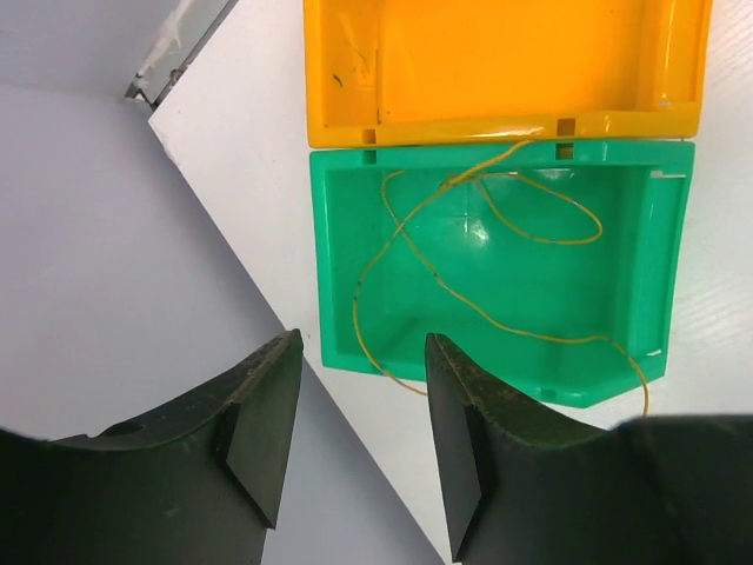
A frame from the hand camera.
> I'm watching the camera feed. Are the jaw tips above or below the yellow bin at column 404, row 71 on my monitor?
The jaw tips appear below the yellow bin at column 404, row 71 in the shot.
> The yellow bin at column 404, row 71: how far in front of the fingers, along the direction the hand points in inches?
It's 7.9in.
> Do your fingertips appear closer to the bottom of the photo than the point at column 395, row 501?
No.
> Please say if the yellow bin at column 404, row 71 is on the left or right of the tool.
Should be right.
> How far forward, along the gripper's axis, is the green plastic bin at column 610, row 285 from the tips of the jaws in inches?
Approx. 3.5in.
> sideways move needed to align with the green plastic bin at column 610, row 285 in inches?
It's 5.5in to the right.
